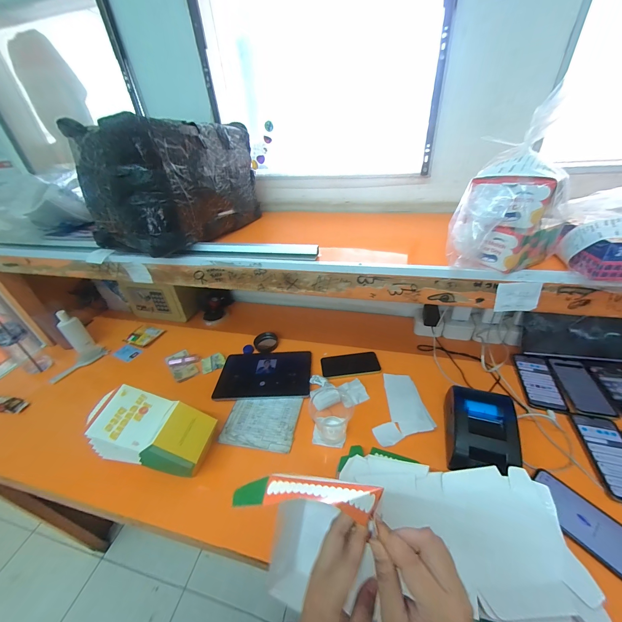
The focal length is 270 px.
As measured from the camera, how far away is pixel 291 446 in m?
0.58

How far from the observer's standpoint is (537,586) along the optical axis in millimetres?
362

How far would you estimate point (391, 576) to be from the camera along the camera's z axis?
0.21 m

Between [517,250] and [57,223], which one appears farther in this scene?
[57,223]

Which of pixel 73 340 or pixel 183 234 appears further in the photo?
pixel 73 340

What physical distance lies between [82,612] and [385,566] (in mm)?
1495

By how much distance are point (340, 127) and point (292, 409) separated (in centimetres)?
72.4

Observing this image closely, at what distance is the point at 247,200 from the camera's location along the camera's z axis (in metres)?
0.70

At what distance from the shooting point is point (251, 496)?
247mm

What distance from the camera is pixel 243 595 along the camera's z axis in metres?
1.00

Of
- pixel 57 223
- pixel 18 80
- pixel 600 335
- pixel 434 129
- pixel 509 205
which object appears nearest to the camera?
pixel 509 205

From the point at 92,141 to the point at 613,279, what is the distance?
84.3 cm

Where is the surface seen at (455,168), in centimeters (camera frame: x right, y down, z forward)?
(35.1, -34.5, 66.1)

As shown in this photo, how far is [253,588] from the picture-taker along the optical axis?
1019mm

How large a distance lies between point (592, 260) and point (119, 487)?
1624mm

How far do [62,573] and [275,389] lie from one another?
132.2 centimetres

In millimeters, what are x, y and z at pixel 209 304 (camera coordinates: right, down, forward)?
(-346, -22, 929)

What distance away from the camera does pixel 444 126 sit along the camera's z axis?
636mm

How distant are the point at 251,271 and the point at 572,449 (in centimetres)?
72.1

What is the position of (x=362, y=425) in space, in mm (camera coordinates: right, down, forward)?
(113, 254, 603)

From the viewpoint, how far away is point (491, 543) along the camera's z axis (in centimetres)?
40.8

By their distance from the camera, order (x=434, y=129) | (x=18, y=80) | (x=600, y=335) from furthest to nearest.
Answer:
1. (x=600, y=335)
2. (x=18, y=80)
3. (x=434, y=129)

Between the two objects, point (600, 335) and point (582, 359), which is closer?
point (582, 359)
